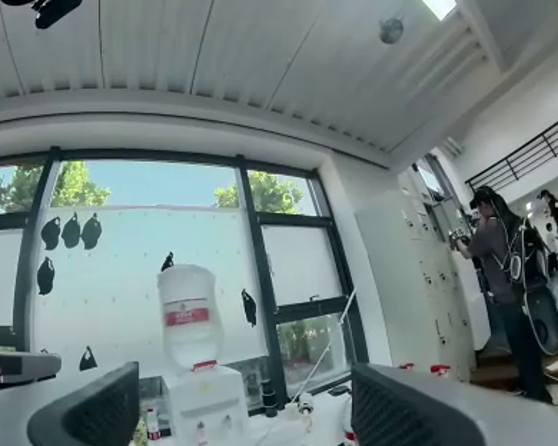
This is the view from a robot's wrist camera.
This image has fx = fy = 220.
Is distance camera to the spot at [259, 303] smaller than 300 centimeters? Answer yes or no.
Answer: Yes
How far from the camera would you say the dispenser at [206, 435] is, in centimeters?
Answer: 54.9 centimeters
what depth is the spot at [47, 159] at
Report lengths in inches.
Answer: 47.8 inches
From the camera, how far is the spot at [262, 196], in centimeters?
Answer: 216.1 centimeters
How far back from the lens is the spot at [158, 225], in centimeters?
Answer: 151.5 centimeters
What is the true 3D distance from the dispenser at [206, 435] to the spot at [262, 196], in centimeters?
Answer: 193.7 centimeters
